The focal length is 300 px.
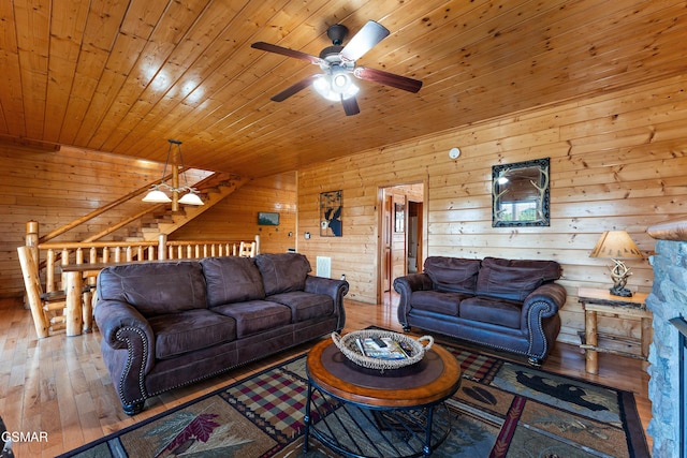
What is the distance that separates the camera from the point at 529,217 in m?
3.47

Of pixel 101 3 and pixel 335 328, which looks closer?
pixel 101 3

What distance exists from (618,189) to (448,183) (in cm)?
177

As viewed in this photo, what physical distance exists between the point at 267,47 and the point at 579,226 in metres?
3.45

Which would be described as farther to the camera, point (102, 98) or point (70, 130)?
point (70, 130)

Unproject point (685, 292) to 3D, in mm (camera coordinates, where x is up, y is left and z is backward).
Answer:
(-241, -1302, -1129)

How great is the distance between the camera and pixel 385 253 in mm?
5598

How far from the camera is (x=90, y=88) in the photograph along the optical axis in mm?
2961

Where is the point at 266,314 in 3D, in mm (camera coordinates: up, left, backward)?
(-771, 689, -2660)

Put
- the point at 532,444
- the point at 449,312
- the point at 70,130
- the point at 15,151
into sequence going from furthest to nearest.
the point at 15,151 > the point at 70,130 > the point at 449,312 > the point at 532,444

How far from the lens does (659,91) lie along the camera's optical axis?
9.07 ft

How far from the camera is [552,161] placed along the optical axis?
333 cm

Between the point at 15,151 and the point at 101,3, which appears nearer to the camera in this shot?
the point at 101,3

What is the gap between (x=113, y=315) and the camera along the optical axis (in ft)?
6.31

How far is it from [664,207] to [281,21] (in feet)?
12.1

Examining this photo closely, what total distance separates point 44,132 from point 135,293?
11.9 ft

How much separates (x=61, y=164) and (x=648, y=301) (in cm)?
843

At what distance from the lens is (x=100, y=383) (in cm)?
230

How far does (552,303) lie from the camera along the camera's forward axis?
2.55 metres

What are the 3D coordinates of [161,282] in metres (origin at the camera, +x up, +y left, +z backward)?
(-0.47, 1.59, -2.58)

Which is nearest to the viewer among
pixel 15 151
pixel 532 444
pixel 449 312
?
pixel 532 444

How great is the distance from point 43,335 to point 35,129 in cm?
281

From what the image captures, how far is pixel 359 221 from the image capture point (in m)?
5.32
